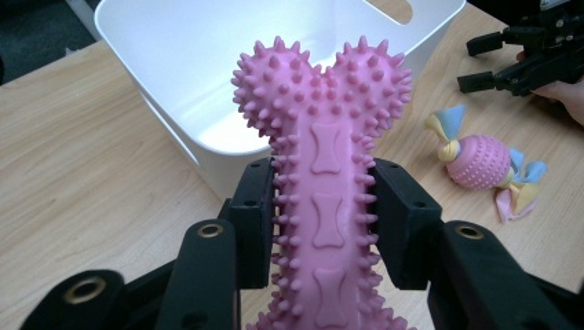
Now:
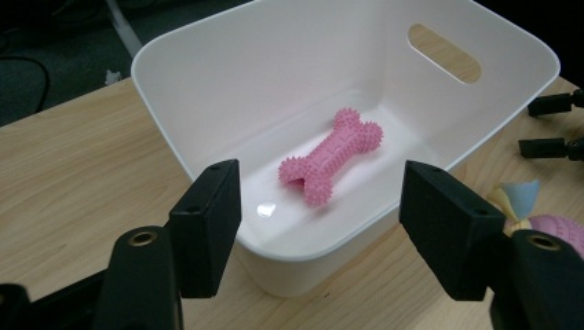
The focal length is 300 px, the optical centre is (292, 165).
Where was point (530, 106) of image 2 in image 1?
[469, 46]
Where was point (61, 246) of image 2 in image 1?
[51, 201]
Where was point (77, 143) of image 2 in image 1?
[51, 110]
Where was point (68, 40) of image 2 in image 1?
[15, 17]
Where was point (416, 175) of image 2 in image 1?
on the gripper
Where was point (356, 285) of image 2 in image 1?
hidden
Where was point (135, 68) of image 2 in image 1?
[98, 22]
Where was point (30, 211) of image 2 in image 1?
[16, 173]
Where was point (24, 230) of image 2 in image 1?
[13, 190]
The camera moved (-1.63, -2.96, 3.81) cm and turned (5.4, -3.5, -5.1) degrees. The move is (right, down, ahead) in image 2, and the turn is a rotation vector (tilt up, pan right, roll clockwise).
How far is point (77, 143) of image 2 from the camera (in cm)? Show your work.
Match in image 1: (51, 110)
Lens distortion: small
Without the rotation = (51, 110) rotated by (-5.4, 3.5, 5.1) degrees = (87, 121)
Disparity in y = 121 − 143 = -22 px
Pixels from centre = 121 − 165 = -44 px
Depth = (focal length × move down − pixels from centre × move ahead) ÷ disparity = (300 × (-2.96) − (-44) × 3.81) ÷ (-22) = (-888 − (-167.64)) ÷ (-22) = -720.36 ÷ (-22) = 32.7 cm
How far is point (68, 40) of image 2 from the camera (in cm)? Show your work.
Match in image 1: (15, 17)
Lens distortion: small
Without the rotation = (15, 17) rotated by (-5.4, 3.5, 5.1) degrees = (69, 36)
Disparity in y = 36 − 40 = -4 px, too small to triangulate
Depth by eye ≈ 141.4 cm
